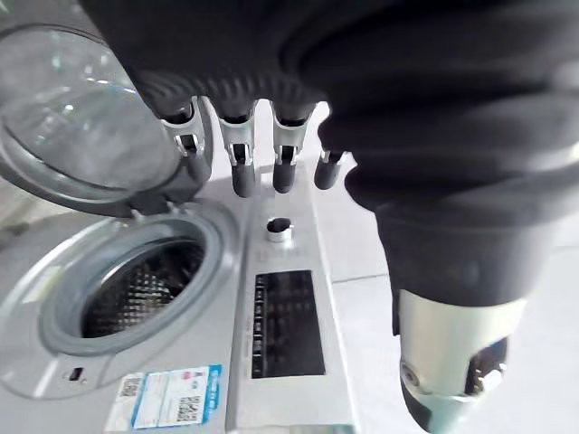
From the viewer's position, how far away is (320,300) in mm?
338

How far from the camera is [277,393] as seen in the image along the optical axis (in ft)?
0.898

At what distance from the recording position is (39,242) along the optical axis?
27.54 inches

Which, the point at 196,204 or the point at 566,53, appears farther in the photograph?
the point at 196,204

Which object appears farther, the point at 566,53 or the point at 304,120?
the point at 304,120

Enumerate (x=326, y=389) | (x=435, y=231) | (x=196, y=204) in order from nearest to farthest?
(x=435, y=231) → (x=326, y=389) → (x=196, y=204)

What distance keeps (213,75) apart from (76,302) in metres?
0.610

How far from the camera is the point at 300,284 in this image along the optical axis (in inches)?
14.26

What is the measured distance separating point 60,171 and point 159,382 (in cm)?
43.9

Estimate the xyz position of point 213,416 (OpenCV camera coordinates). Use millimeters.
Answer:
(-84, 192, 276)

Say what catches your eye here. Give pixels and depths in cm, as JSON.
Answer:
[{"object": "round silver knob", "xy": [279, 229], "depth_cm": 45.9}, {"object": "dark control panel", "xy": [289, 326], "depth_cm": 32.3}]

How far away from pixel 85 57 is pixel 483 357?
20.99 inches

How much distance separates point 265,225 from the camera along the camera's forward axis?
47.9 cm

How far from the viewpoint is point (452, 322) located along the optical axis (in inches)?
3.15

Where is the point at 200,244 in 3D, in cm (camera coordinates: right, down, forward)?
(-20.2, 4.0, 57.4)

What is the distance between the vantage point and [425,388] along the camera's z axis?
9.1cm

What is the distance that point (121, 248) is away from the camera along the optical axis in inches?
23.96

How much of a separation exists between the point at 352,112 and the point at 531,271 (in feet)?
0.190
